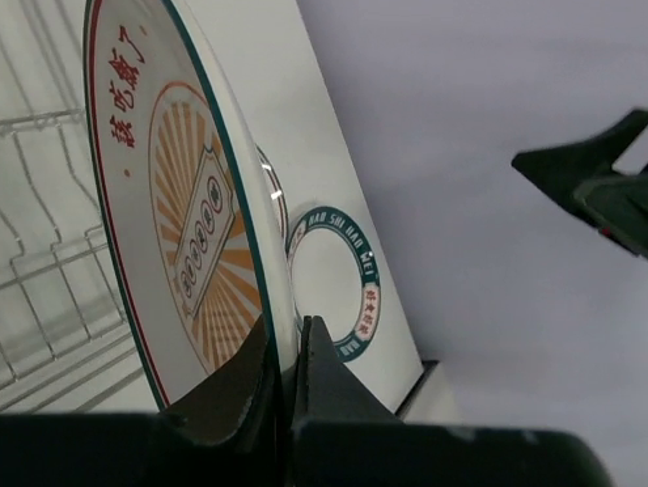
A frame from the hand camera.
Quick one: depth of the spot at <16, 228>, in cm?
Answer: Roughly 38.1 cm.
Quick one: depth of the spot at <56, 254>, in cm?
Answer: Roughly 40.2 cm.
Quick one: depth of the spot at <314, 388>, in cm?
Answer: Roughly 8.7 cm.
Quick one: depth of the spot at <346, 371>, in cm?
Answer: Roughly 9.7 cm.
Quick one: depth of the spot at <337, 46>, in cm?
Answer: Roughly 76.6 cm.
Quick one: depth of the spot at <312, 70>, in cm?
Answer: Roughly 73.4 cm.
